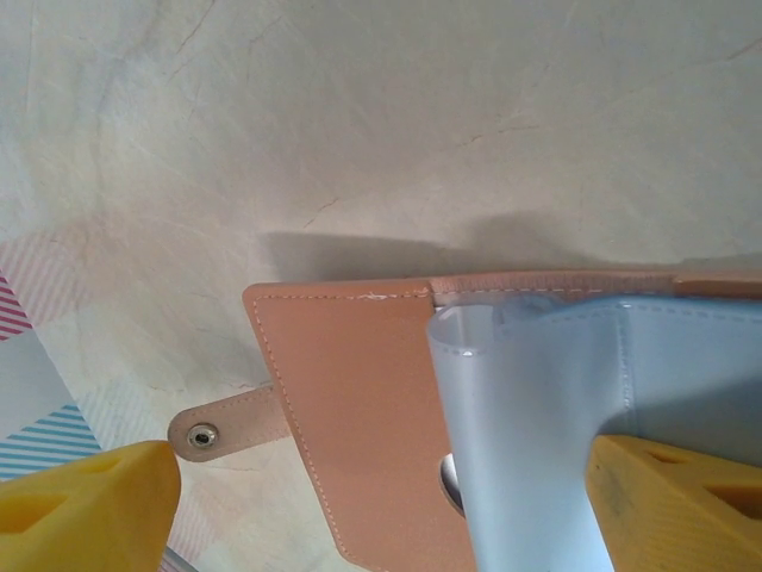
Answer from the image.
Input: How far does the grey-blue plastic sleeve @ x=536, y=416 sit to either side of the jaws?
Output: 3.1 cm to the right.
